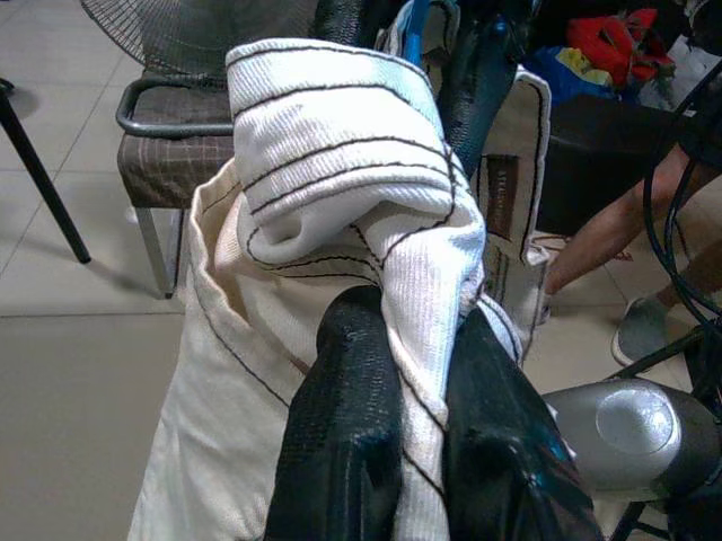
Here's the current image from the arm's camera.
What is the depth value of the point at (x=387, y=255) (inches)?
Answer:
Roughly 2.9 inches from the viewpoint.
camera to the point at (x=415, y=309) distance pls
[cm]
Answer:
6.8 centimetres.
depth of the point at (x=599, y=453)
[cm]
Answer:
33.3 centimetres.
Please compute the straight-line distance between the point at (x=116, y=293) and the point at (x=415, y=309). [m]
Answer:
Estimated: 1.086 metres.
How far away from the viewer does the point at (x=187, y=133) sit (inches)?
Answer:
About 33.3 inches from the camera.
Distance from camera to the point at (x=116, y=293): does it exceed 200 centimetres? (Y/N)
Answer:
N
